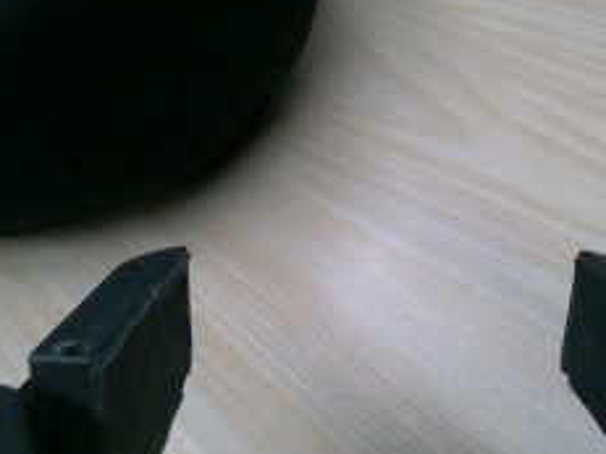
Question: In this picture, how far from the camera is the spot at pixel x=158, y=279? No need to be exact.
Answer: 9 cm

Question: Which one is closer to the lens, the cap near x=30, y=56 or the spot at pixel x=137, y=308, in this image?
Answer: the spot at pixel x=137, y=308

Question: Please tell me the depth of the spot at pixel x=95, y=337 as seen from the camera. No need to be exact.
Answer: 7 cm

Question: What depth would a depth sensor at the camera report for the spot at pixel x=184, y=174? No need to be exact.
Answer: 19 cm

